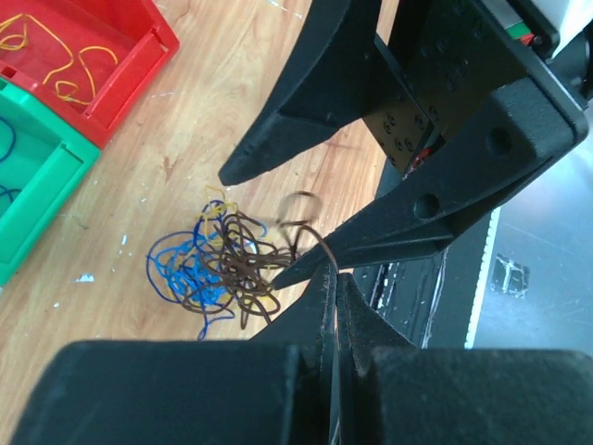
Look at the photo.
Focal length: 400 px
> Need to know if the spot at 164,261 is further from the camera than the spot at 352,20.
Yes
> Based on this photo, what's the distance between the spot at 434,198 and the spot at 472,199?
~0.6 inches
> In this photo, does the spot at 434,198 lie less than 6 inches from the point the shot was taken from?
Yes
> Estimate how far the spot at 164,261 lies from the spot at 176,232 in the physical scene.
~1.1 inches
> distance the spot at 219,95 and the spot at 528,66
~13.5 inches
> Estimate the camera's range to the spot at 528,66.
~3.9 inches
